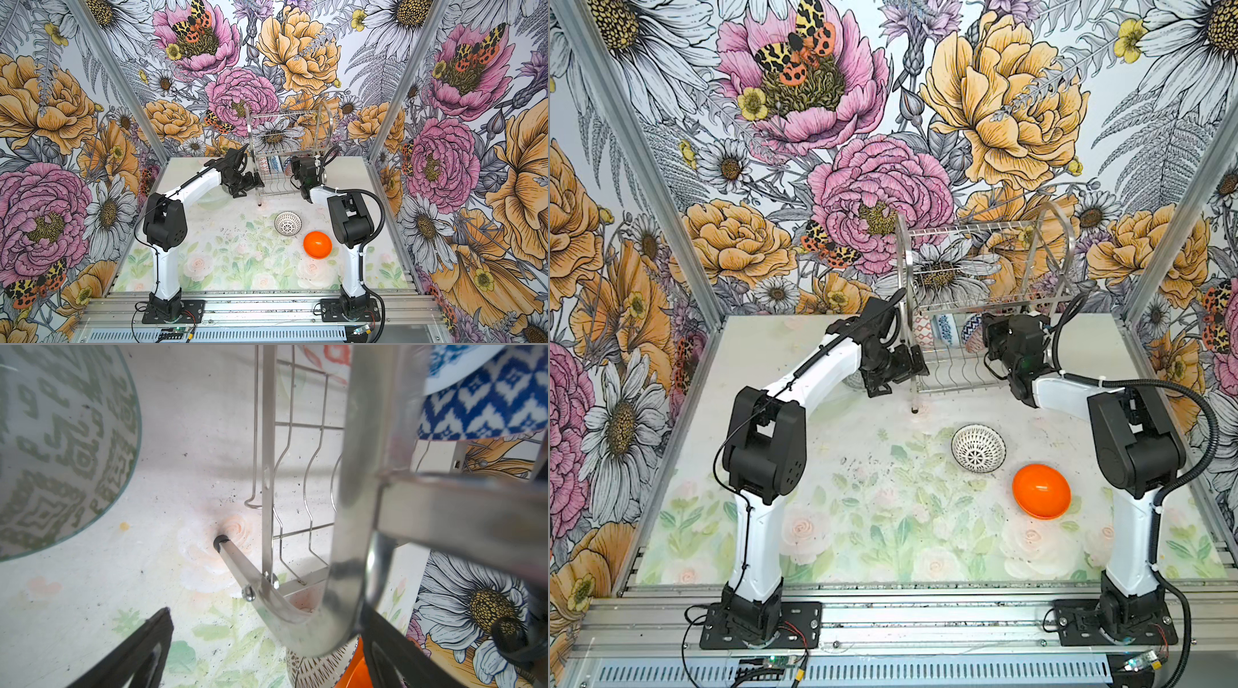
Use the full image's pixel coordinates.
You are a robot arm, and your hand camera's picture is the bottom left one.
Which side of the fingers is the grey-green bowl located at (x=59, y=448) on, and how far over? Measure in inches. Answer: Left 4.8 in.
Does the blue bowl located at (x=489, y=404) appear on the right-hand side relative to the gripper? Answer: Yes.
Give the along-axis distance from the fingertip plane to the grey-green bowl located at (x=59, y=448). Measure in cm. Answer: 5.8 cm.
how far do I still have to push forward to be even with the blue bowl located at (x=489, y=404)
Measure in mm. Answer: 69 mm.
